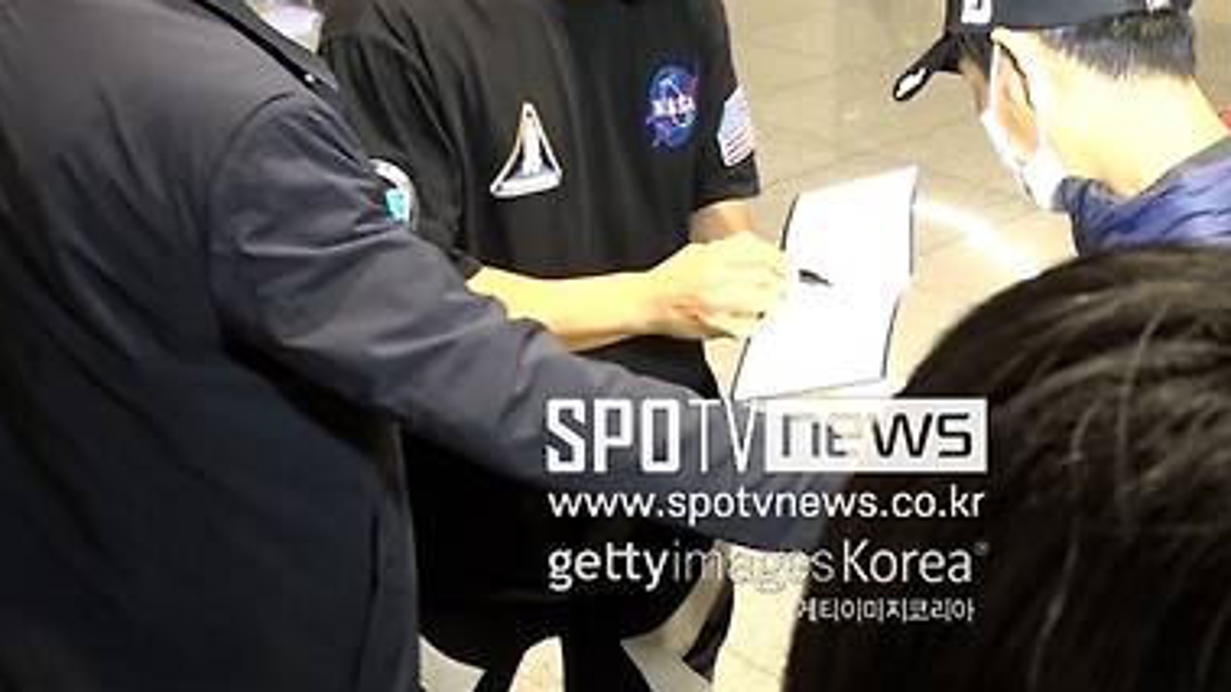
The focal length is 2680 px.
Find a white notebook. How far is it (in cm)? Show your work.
Location: (836, 290)
Endpoints: (787, 394), (898, 170)
Span in the image = √((898 − 787)² + (394 − 170)²) = 250 px
Actual span ≈ 21.5 cm
Depth = focal length × actual span / span in the image = 2680 × 21.5 / 250 = 230.5 cm
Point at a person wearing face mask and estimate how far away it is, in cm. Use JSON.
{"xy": [1135, 92], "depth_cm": 226.4}
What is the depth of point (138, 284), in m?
1.946
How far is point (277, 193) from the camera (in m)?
1.919
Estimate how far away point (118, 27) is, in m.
1.958
